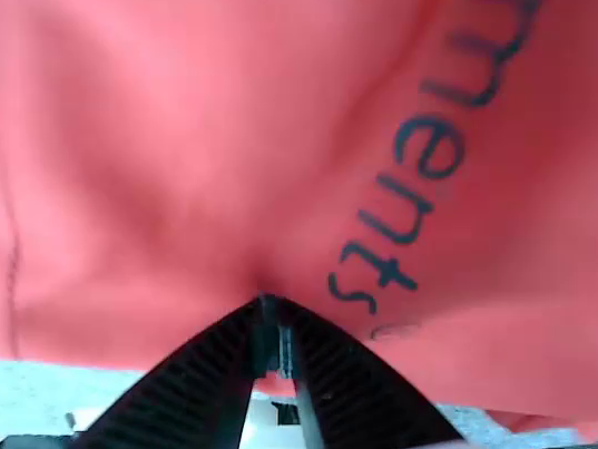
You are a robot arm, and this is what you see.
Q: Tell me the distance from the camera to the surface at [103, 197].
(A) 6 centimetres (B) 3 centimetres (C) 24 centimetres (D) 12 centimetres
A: D
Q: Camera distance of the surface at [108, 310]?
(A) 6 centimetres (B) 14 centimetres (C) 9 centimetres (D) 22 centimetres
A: B
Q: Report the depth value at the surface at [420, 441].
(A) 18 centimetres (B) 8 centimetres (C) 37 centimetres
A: B
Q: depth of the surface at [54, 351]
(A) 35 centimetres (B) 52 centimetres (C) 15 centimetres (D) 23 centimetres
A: C
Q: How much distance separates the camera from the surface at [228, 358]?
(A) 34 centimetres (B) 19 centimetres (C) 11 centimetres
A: C
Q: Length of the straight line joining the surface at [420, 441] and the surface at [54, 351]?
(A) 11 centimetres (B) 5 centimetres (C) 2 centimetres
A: A
